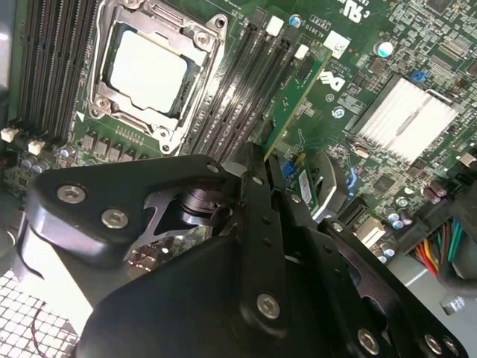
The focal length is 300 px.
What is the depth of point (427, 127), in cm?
17.9
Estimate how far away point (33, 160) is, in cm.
23.6
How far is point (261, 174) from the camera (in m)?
0.136
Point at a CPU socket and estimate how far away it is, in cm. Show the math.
Position in the image: (146, 71)
Endpoints: (91, 62), (206, 86)
Size in pixels = sqrt((206 - 91)^2 + (86 - 62)^2) = 117 px
Physical size ≈ 7.7 cm
Depth = focal length * physical size / size in pixels = 300 * 7.7 / 117 = 19.7 cm
